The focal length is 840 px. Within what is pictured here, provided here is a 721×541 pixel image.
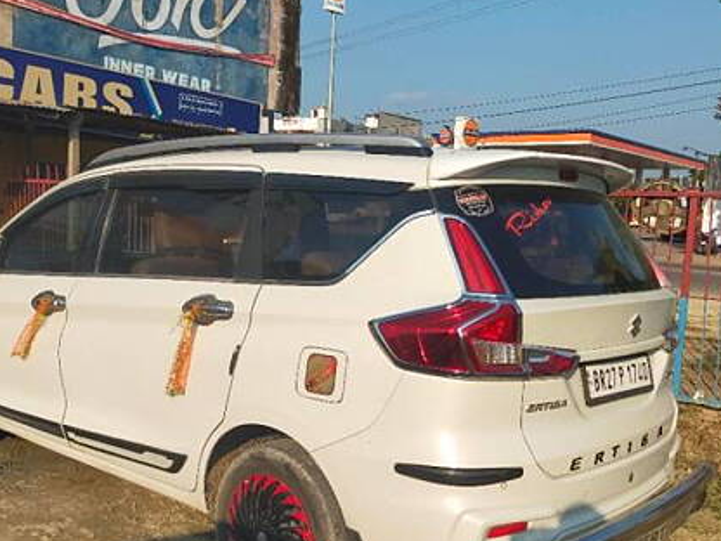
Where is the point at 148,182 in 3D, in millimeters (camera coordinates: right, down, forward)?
(-997, -410, 3908)

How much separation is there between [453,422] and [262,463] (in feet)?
2.73

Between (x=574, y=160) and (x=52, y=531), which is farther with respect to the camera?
(x=52, y=531)

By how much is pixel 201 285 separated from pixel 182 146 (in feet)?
2.69

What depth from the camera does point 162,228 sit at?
3.76 meters

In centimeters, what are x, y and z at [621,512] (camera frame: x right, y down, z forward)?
(95, 88, 306)

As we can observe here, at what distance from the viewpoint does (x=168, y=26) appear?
53.1ft

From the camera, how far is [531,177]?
3.16 meters

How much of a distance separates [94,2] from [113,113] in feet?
11.3

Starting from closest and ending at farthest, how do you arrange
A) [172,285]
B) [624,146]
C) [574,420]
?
[574,420] → [172,285] → [624,146]

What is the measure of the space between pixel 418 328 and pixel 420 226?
38 centimetres

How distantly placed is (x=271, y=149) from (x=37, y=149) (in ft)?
44.8

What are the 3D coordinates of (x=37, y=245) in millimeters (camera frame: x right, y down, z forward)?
(-1718, -134, 4391)

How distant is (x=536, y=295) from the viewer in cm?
284

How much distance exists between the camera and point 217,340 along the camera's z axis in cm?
324

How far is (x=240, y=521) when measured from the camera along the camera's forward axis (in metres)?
3.21

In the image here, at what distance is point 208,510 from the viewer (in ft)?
11.1

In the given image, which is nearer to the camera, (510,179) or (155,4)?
(510,179)

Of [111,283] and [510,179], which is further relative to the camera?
[111,283]

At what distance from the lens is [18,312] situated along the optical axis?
4.26m

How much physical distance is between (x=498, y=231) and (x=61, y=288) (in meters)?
2.25

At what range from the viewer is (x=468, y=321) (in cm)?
268

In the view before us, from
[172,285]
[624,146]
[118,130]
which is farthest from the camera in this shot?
[624,146]
